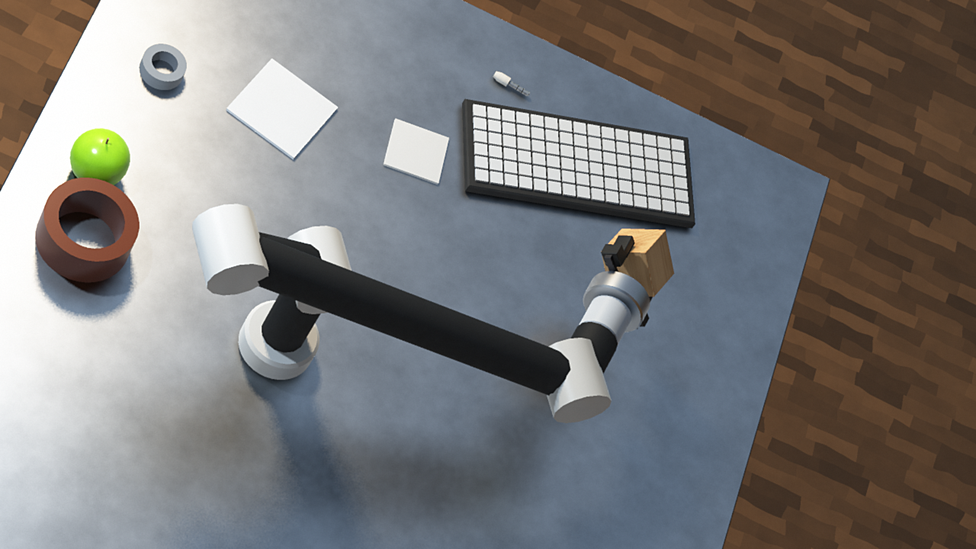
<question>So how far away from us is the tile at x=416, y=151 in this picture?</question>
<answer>3.37 metres</answer>
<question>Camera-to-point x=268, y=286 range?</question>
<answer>2.94 metres</answer>
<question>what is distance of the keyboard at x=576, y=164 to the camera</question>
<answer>3.43 metres</answer>
